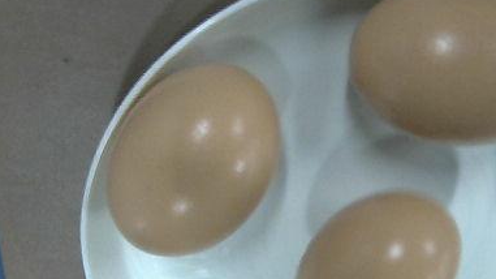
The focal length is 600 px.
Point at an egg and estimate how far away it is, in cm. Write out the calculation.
Pixel: (195, 147)
Opposite edges: (127, 239), (257, 80)
Span in the image = √((257 − 127)² + (239 − 80)²) = 205 px
Actual span ≈ 5.6 cm
Distance = focal length × actual span ÷ span in the image = 600 × 5.6 ÷ 205 = 16.4 cm
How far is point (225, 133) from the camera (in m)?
0.15
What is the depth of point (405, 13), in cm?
15.1
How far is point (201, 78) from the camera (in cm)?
15.8
